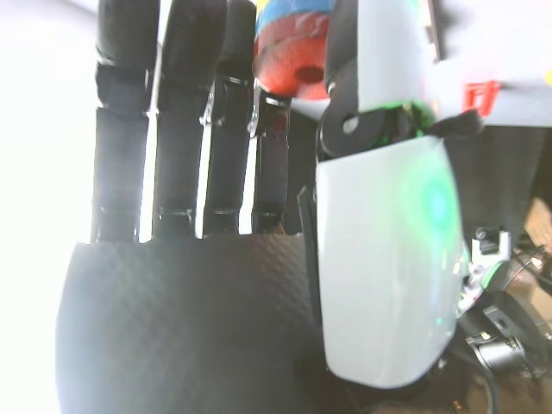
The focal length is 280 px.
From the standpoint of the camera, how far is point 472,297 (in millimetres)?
345

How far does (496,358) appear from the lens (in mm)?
336
